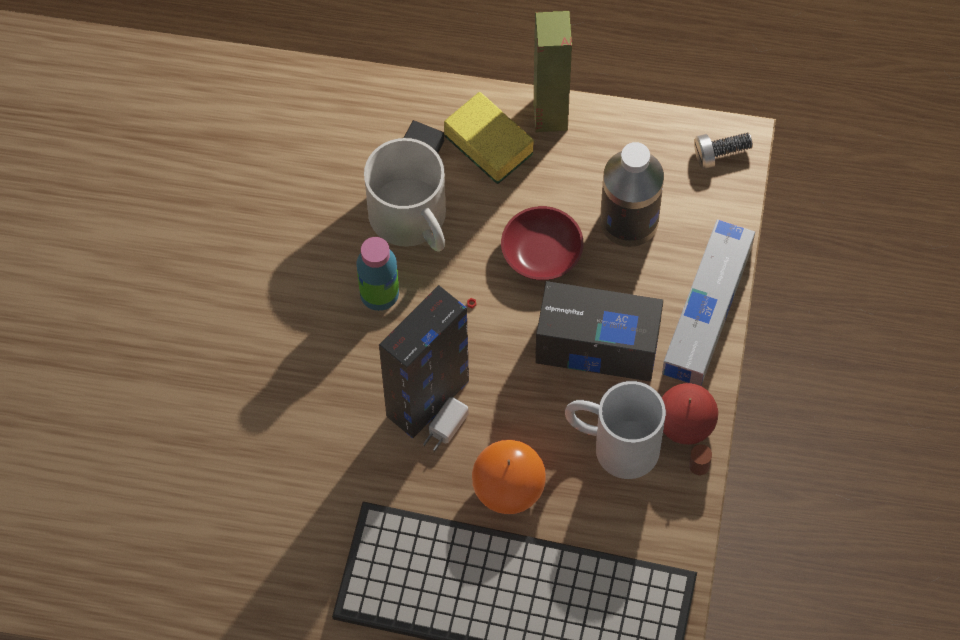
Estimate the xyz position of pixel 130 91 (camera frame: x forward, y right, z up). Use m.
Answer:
(2.891, -0.399, 0.261)

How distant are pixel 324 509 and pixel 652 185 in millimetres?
490

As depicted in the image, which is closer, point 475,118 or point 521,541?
point 521,541

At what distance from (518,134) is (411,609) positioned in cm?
56.2

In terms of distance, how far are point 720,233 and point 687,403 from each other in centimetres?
21.9

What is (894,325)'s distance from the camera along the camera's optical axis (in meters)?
3.75

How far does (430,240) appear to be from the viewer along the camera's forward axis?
9.110 feet

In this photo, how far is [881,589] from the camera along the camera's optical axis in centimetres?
357.7

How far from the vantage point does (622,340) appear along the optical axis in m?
2.67

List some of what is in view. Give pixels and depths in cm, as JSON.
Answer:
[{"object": "bowl", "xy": [542, 243], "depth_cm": 279.9}, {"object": "sponge", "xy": [488, 137], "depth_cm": 282.3}]

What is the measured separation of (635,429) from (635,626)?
0.23 m

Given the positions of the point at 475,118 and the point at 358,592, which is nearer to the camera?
the point at 358,592

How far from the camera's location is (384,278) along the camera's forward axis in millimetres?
2703

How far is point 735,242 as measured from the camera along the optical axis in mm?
2762

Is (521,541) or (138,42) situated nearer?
(521,541)

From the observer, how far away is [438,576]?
2624 mm

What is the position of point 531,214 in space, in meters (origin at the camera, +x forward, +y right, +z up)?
(2.799, 0.057, 0.117)

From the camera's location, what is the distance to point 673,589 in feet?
8.58
